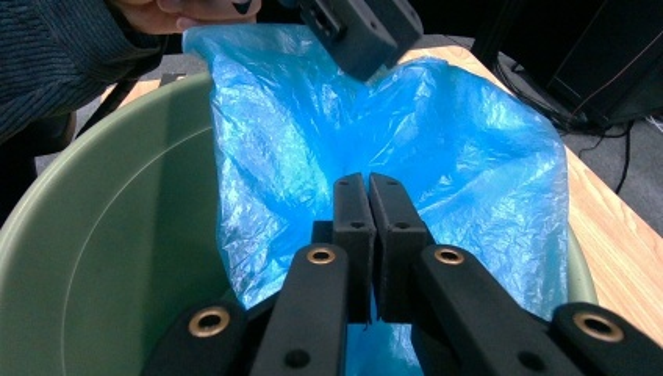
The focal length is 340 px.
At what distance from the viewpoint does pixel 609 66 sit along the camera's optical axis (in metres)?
1.207

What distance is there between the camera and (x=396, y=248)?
0.077m

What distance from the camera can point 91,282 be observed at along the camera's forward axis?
0.158 meters

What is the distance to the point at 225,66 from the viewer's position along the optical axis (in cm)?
16.0

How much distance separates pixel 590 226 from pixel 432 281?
0.430 meters

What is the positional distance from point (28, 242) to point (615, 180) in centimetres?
169.4

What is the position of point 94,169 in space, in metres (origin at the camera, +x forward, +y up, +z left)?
(0.156, 0.008, 0.109)

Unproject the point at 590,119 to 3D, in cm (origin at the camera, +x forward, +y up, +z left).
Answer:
(140.3, 28.2, -108.0)

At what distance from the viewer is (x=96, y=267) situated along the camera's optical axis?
16.1cm

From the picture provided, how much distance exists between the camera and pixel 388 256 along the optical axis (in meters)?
0.077

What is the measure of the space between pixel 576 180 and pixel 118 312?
19.80 inches

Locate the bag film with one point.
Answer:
(462, 149)

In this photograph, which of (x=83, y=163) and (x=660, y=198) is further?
(x=660, y=198)

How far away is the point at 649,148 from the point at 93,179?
1962 mm

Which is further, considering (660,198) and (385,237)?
(660,198)

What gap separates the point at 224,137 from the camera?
0.460 ft

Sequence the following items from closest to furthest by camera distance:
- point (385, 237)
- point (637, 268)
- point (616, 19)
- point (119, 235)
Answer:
point (385, 237)
point (119, 235)
point (637, 268)
point (616, 19)

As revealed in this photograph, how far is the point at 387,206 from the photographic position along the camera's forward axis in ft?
0.287
